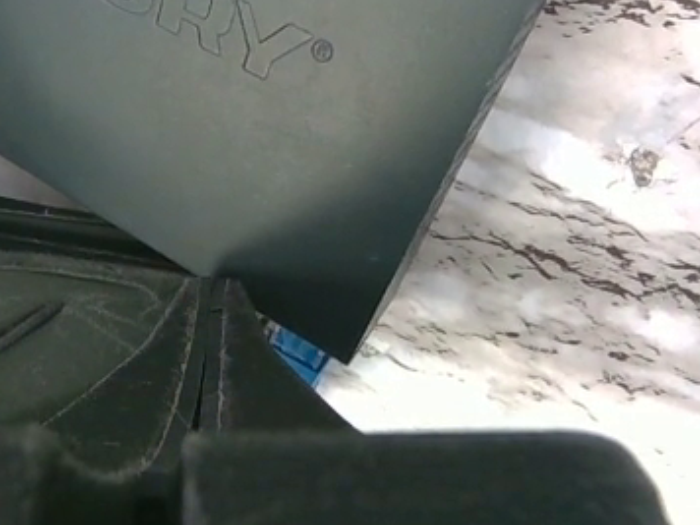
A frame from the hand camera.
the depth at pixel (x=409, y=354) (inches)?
6.8in
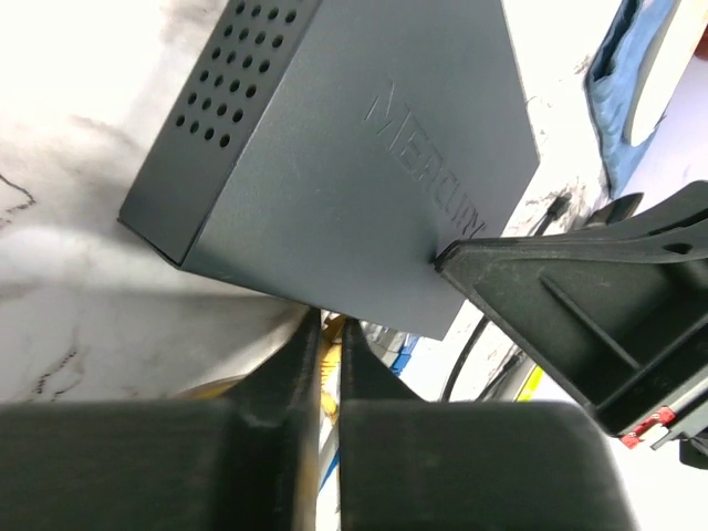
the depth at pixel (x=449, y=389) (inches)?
14.0in
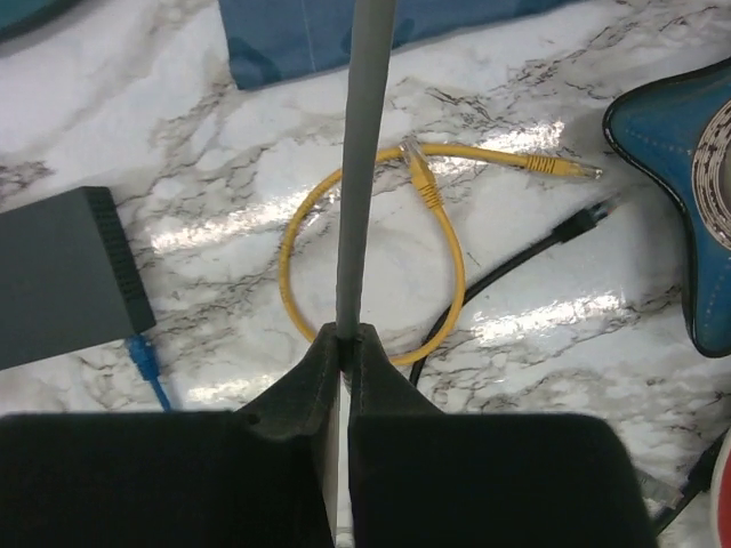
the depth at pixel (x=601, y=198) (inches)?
10.5in
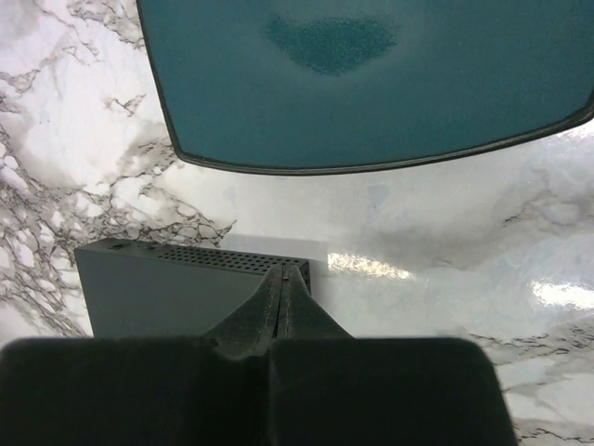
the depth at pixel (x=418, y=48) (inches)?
5.0in
